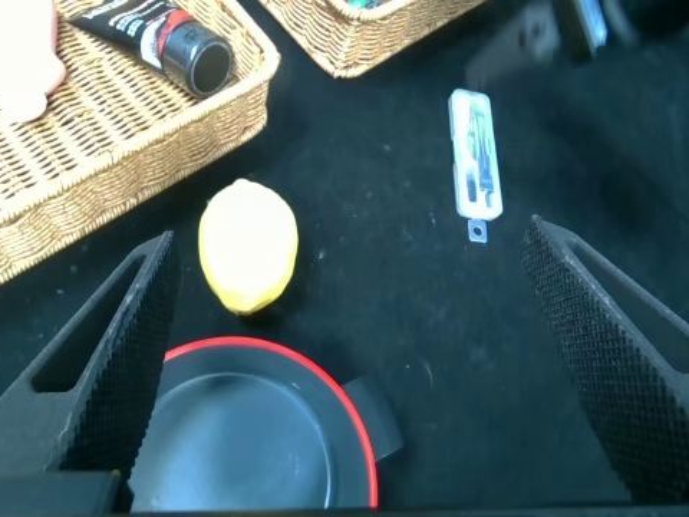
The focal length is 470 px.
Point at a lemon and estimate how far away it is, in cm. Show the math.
Position in the image: (247, 247)
Opposite edges: (248, 181), (248, 313)
Apparent size = 313 − 181 = 132 px
Actual size ≈ 8.4 cm
Depth = focal length × actual size ÷ apparent size = 470 × 8.4 ÷ 132 = 29.9 cm
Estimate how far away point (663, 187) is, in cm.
44.0
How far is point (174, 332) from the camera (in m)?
0.305
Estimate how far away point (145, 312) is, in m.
0.094
